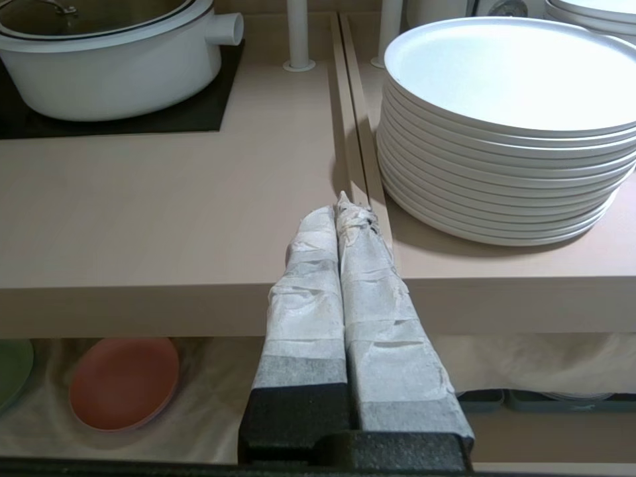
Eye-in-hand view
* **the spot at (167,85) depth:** 0.58 m.
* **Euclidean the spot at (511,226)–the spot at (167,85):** 0.47 m.
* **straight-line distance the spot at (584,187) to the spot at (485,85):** 0.12 m.
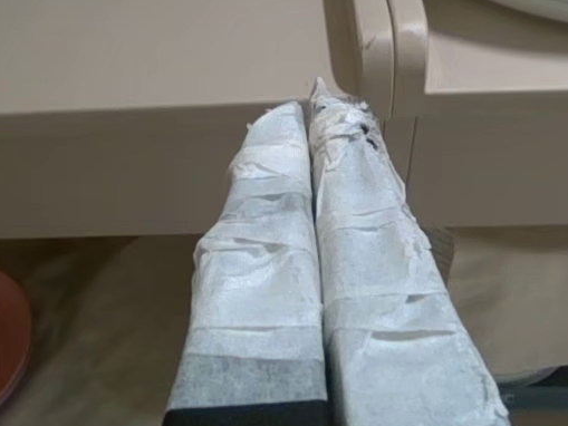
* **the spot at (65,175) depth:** 0.35 m.
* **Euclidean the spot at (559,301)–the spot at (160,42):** 0.42 m.
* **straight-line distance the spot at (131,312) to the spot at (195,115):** 0.45 m.
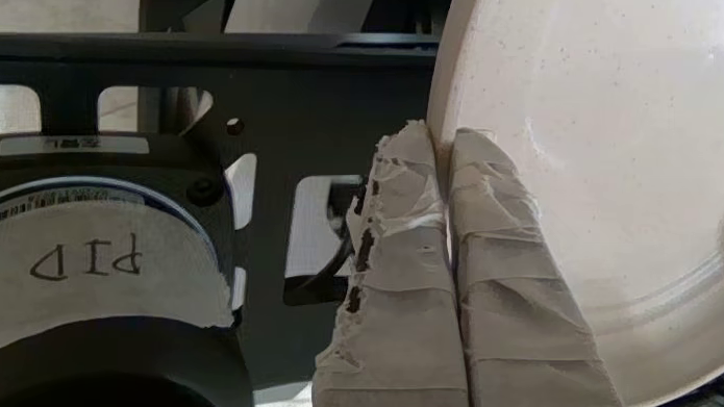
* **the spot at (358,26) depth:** 0.45 m.
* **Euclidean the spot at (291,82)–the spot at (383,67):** 0.03 m.
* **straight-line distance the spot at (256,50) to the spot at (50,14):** 0.50 m.
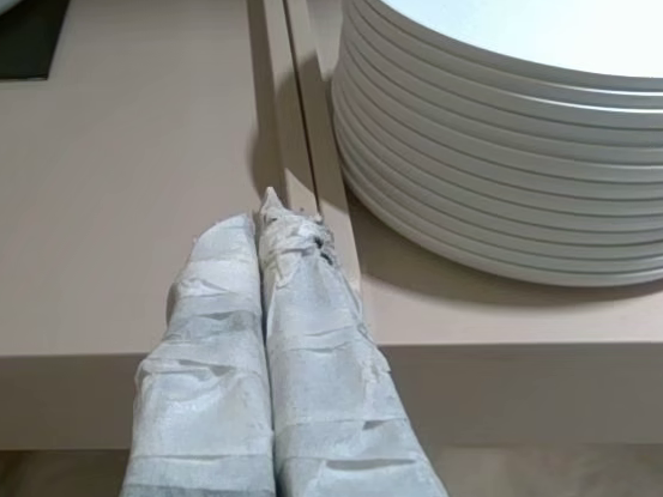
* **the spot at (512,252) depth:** 0.40 m.
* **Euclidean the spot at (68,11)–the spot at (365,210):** 0.34 m.
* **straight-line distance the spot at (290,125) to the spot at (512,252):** 0.15 m.
